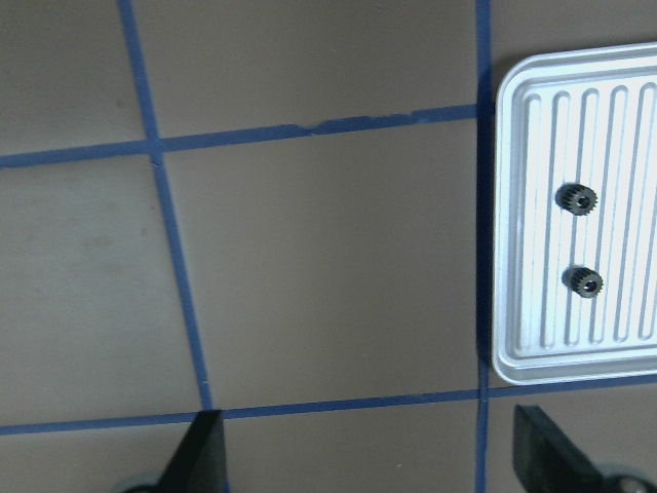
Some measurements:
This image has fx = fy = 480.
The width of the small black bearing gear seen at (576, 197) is 2.8 centimeters.
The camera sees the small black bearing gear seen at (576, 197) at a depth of 35.4 centimeters.
